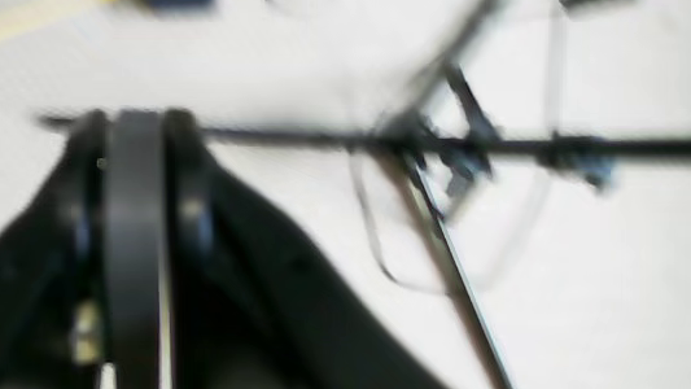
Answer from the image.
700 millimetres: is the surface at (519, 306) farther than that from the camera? Yes
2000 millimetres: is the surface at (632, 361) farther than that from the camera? No
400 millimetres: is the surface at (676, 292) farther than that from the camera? Yes
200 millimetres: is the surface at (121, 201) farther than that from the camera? No
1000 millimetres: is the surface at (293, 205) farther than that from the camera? No
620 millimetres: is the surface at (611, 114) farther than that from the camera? Yes
